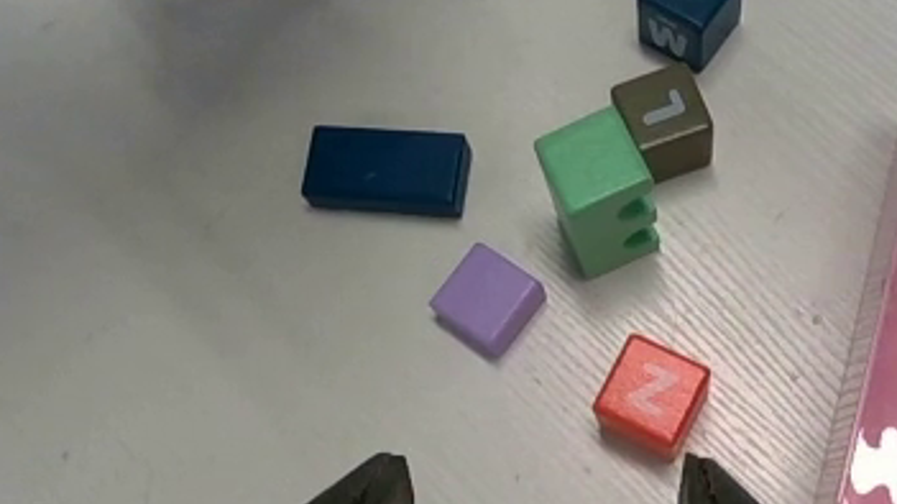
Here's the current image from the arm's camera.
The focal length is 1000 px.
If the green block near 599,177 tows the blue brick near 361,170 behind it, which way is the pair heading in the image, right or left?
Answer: right
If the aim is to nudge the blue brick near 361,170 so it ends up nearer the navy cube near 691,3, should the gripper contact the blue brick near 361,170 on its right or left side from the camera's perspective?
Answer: left
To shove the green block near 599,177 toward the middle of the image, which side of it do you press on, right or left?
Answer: right
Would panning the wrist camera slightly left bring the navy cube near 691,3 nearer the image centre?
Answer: no
